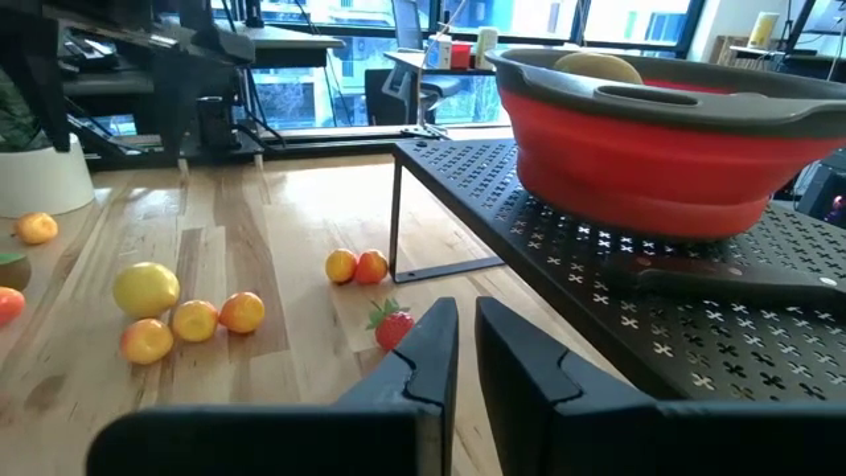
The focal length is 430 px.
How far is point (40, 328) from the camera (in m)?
0.328
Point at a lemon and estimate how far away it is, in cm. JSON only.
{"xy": [146, 291], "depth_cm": 33.0}
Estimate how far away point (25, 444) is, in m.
0.245
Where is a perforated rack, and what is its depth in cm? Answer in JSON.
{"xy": [703, 349], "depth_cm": 15.1}
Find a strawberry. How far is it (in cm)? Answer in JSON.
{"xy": [391, 321], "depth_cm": 32.4}
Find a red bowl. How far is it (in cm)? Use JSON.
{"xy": [656, 176], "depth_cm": 18.8}
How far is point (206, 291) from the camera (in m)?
0.383
